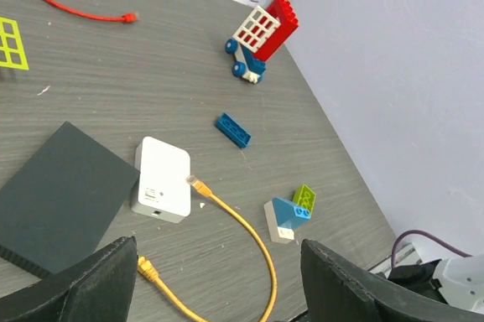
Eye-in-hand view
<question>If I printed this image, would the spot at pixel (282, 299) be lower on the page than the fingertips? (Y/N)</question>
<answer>Y.</answer>
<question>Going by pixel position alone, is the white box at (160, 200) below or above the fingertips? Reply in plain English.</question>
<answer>In the image, the white box at (160, 200) is above the fingertips.</answer>
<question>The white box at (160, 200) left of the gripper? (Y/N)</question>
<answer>Y</answer>
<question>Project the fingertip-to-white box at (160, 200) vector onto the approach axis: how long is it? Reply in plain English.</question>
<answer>About 7.7 in along the axis.</answer>
